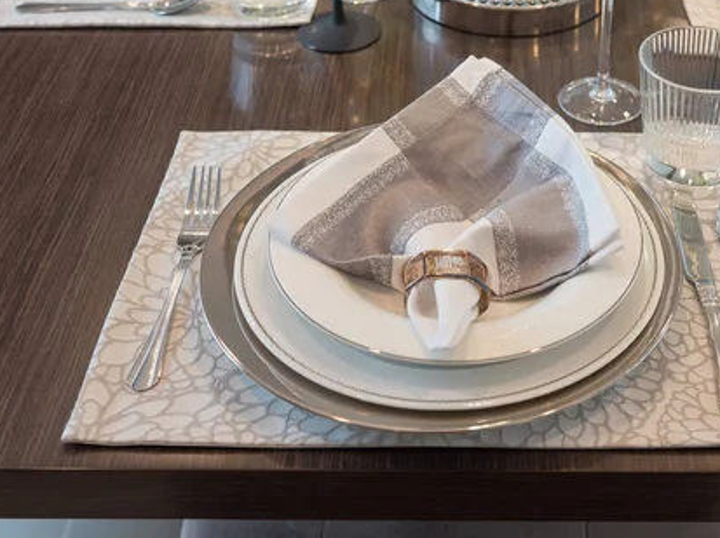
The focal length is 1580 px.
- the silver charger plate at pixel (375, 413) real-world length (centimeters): 29.6
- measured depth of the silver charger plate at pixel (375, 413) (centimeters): 98.0
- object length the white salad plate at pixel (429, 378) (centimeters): 23.9
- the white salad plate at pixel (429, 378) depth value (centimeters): 99.3
